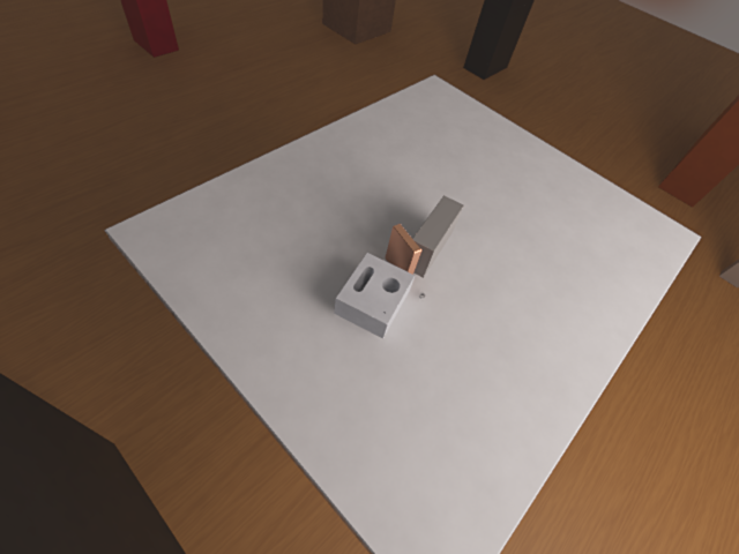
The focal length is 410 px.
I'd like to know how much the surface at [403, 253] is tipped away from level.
About 90°
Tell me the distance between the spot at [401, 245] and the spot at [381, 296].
About 9 cm
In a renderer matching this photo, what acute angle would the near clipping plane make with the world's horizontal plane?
About 36°
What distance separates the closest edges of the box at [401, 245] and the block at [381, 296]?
About 1 cm
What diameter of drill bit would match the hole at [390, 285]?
About 3 cm
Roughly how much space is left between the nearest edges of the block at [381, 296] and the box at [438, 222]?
About 4 cm
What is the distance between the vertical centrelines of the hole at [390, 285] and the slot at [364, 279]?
About 4 cm
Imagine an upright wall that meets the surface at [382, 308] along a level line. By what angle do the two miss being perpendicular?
About 1°
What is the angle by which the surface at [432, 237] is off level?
About 1°
